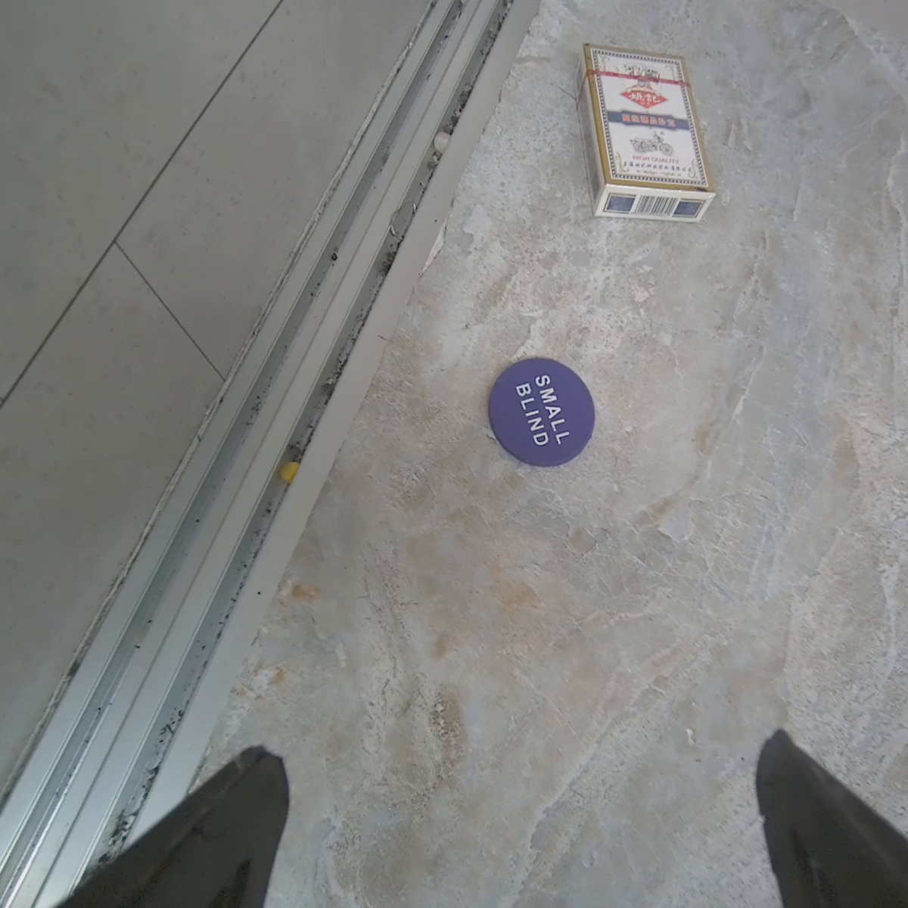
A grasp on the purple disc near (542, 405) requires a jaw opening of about 0.05 m.
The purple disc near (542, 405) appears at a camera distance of 0.22 m.
